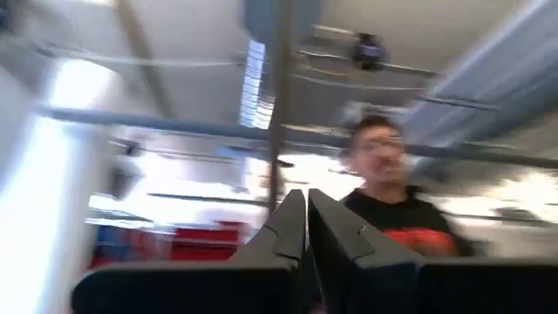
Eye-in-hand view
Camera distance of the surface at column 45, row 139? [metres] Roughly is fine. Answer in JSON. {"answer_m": 1.99}
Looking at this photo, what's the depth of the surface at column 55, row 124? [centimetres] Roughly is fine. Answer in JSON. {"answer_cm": 205}
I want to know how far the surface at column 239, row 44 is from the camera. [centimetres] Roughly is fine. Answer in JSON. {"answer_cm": 195}
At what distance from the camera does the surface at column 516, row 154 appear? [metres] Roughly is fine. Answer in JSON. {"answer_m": 2.77}
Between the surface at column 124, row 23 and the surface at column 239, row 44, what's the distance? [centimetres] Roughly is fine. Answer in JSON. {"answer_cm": 74}
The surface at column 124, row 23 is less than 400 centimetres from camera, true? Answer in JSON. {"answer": true}
